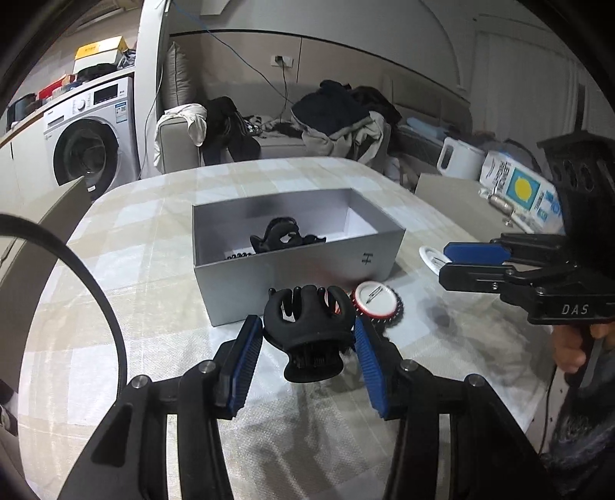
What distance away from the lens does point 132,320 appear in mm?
168

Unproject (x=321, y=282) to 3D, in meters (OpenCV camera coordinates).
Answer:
(0.012, 0.016, 0.199)

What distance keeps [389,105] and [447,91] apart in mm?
1668

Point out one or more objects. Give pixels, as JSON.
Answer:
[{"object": "grey box", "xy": [296, 246]}]

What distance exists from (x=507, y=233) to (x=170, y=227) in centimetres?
39.6

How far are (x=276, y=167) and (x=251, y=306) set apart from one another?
0.406 meters

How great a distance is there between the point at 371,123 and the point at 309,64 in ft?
2.870

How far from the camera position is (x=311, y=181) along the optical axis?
17.71 inches

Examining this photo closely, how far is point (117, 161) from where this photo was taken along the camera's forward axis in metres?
0.827

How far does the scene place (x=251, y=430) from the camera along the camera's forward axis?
0.393ft

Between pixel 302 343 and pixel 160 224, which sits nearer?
pixel 302 343

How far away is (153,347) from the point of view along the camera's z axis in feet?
0.501

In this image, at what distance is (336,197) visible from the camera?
0.269m

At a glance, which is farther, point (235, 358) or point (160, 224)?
point (160, 224)

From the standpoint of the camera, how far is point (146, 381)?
6.0cm

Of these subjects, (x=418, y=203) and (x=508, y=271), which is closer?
(x=508, y=271)

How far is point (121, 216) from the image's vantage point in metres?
0.301

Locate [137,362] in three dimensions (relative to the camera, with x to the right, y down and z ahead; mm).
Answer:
(-133, 78, 139)
